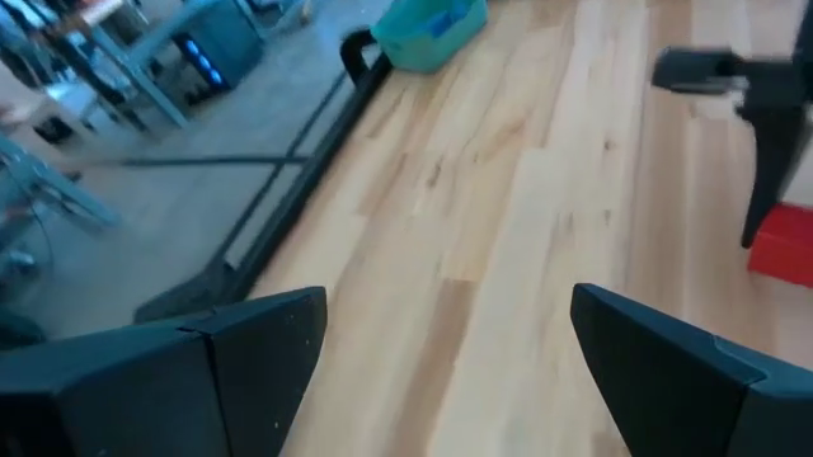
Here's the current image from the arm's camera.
the red block near (780, 259) lateral position vs fingertips ... right 20.1 cm
the red block near (780, 259) camera range ... 23.3 cm
